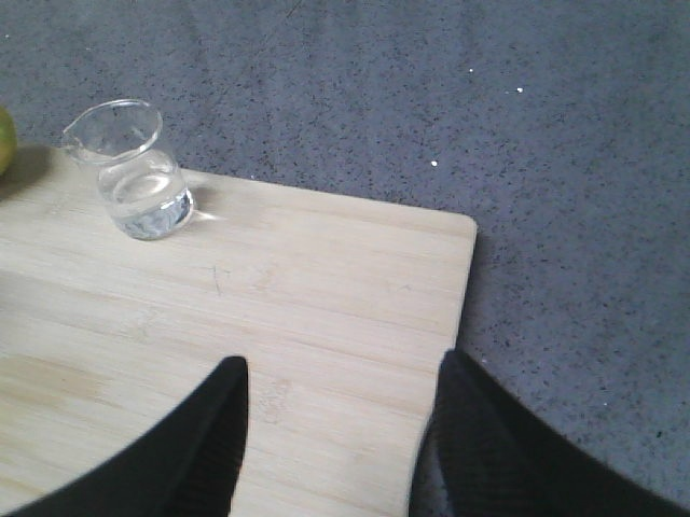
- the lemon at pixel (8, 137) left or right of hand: left
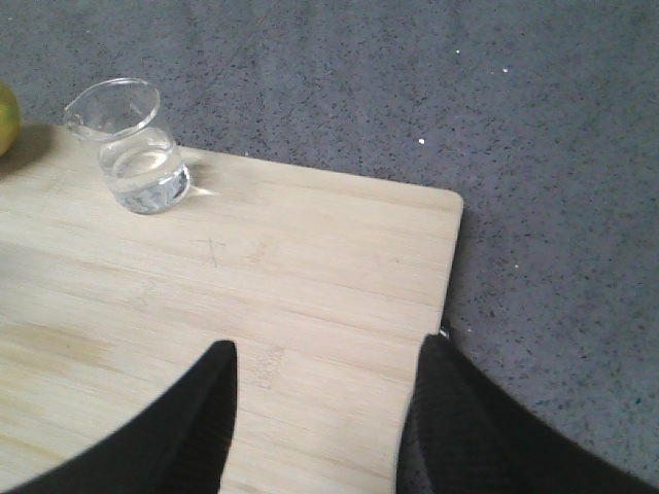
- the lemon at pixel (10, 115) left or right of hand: left
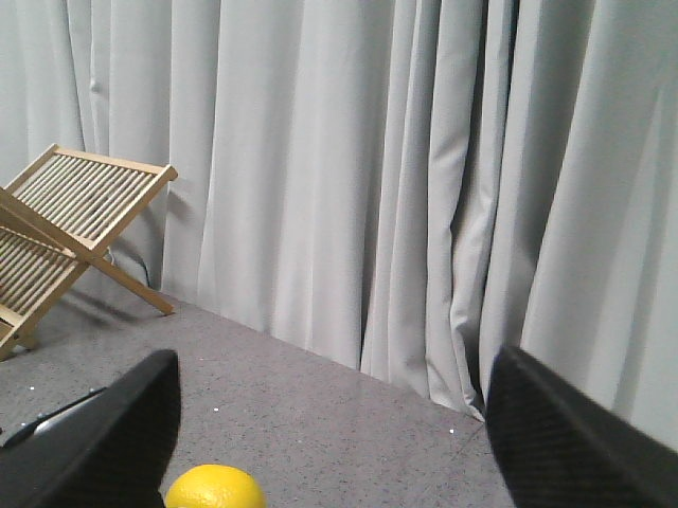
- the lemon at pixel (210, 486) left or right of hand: left
